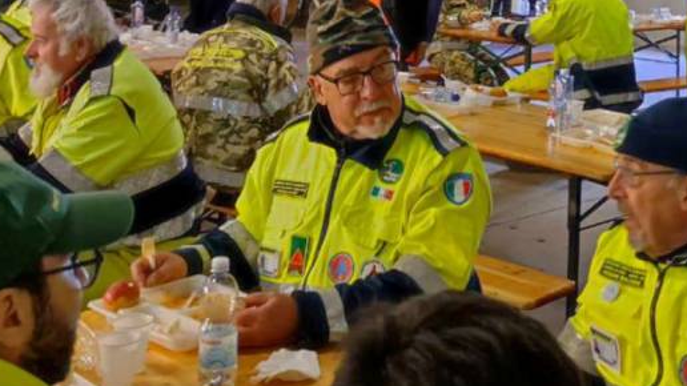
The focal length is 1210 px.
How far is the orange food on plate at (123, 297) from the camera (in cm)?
271.9
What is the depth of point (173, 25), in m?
7.824
